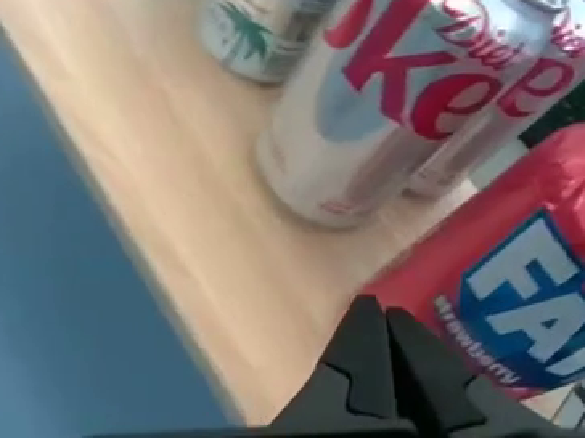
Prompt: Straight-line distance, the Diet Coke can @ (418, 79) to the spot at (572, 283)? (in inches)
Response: 3.0 inches

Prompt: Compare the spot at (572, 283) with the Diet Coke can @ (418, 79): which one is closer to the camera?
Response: The spot at (572, 283)

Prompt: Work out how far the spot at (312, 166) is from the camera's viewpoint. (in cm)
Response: 19.9 centimeters

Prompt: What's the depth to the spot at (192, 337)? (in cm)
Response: 17.6 centimeters

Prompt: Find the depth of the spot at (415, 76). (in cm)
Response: 15.9 centimeters

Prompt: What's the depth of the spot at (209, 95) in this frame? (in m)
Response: 0.238 meters

